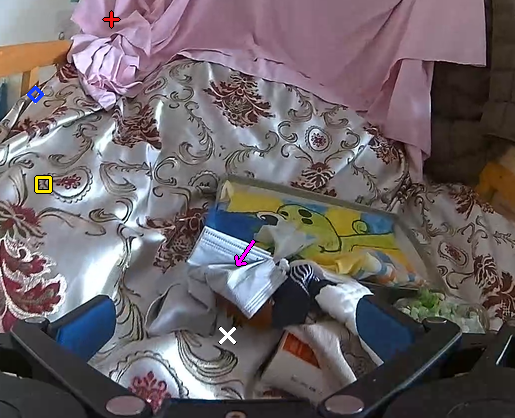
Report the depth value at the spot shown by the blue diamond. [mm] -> 627
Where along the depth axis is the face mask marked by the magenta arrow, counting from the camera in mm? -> 374
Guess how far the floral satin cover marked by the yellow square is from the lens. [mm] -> 365
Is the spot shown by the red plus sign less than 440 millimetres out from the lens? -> nope
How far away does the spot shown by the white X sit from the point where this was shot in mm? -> 353
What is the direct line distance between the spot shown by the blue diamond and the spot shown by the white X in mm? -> 611
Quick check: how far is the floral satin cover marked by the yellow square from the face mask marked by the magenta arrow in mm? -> 233
